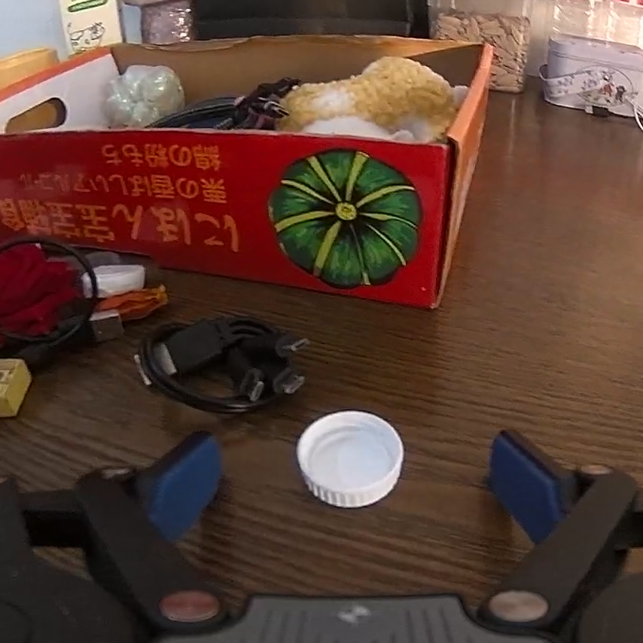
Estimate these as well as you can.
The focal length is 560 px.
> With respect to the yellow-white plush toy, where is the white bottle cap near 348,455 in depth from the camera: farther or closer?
Closer.
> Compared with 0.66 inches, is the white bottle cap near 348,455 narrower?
No.
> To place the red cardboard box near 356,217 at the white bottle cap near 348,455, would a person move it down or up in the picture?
Down.
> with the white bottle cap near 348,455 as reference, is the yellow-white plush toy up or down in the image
Up.
